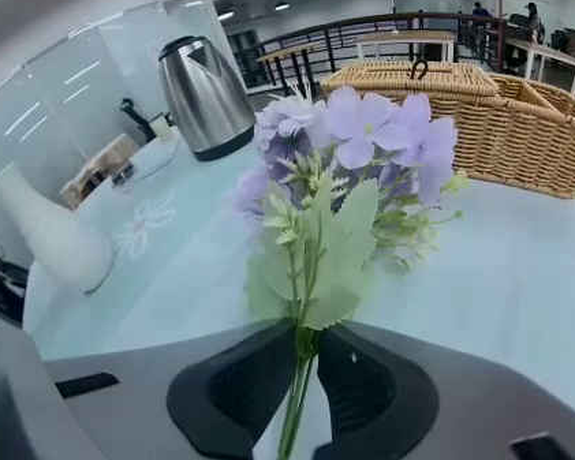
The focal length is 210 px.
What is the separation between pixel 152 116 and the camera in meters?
2.698

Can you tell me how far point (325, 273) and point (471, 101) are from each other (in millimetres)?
189

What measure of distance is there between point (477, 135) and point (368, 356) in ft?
0.676

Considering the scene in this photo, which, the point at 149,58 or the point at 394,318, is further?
the point at 149,58

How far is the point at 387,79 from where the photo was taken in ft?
0.495

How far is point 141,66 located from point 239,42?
7.000ft

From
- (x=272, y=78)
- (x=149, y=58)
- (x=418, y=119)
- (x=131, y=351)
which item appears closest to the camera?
(x=418, y=119)

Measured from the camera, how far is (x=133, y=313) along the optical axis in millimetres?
192

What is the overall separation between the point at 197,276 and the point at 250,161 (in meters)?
0.197

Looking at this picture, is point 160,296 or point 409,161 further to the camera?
point 160,296

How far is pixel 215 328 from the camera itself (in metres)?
0.155

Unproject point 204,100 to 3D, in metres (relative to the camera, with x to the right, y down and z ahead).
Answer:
(-0.145, -0.217, 0.304)

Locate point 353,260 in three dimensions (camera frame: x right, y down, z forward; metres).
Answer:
(0.031, 0.015, 0.095)

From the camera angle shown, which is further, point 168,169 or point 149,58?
point 149,58

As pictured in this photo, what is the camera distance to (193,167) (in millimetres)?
381

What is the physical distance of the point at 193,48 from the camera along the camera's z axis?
0.831ft

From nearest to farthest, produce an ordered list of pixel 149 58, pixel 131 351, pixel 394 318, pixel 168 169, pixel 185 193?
pixel 394 318
pixel 131 351
pixel 185 193
pixel 168 169
pixel 149 58

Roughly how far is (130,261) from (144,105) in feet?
11.787

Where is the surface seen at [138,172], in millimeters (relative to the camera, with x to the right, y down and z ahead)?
(-414, -153, 500)

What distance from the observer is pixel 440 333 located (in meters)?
0.101

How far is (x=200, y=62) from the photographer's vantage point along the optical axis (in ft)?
0.871

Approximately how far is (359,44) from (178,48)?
2.225 m

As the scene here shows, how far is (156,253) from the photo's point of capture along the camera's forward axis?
0.800 feet
